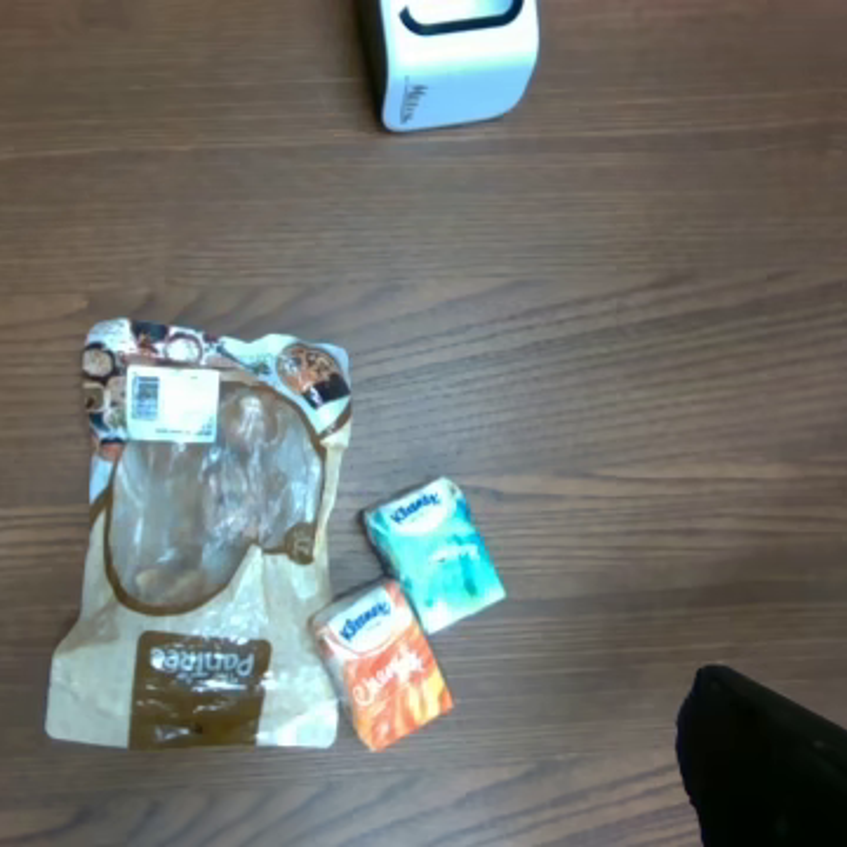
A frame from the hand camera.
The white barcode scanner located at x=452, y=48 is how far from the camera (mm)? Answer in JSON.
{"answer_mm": 419}
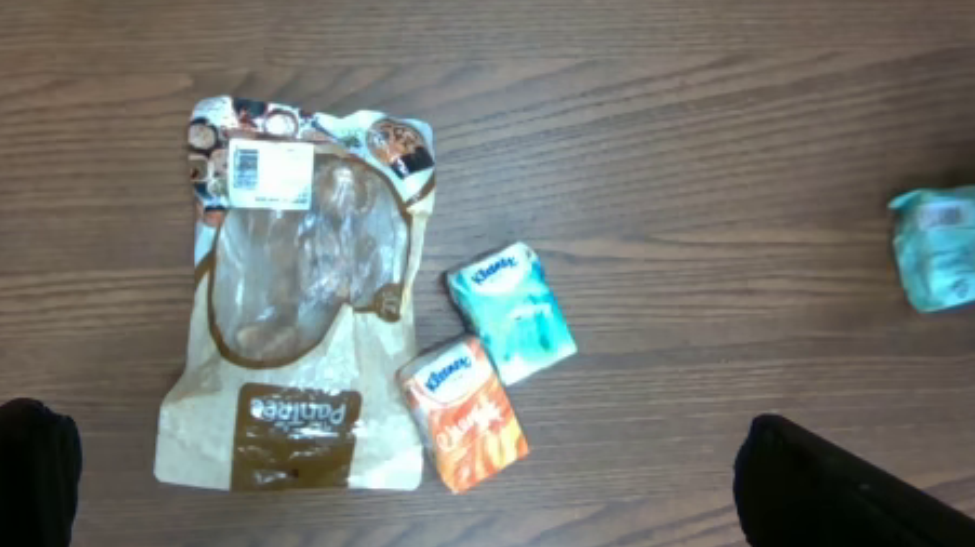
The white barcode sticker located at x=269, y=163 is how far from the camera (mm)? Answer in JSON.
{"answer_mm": 410}
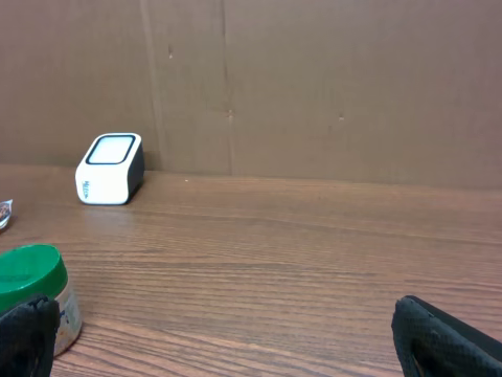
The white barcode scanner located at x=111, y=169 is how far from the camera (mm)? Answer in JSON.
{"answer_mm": 549}
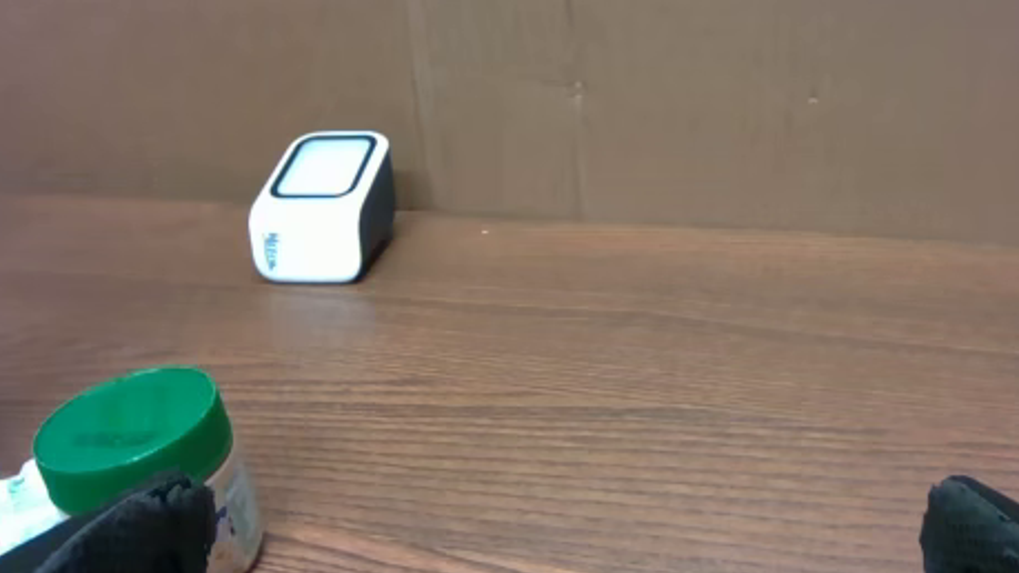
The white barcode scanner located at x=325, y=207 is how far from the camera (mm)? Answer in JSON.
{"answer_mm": 549}
